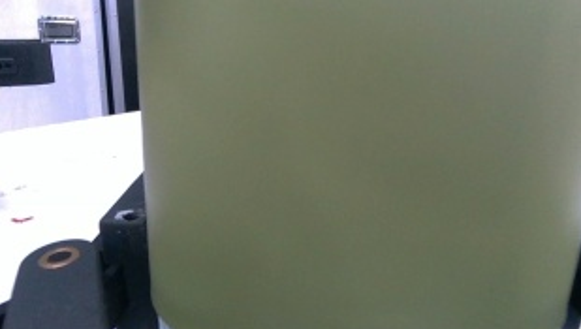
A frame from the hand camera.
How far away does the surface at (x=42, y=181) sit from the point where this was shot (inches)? 11.8 inches
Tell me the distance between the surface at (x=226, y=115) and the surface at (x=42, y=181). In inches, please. 12.3 inches
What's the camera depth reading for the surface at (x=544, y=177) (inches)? 1.7 inches
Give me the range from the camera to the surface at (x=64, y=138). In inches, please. 16.2 inches
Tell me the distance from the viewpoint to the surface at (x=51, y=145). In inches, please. 15.2 inches
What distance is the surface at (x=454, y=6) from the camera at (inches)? 1.5 inches
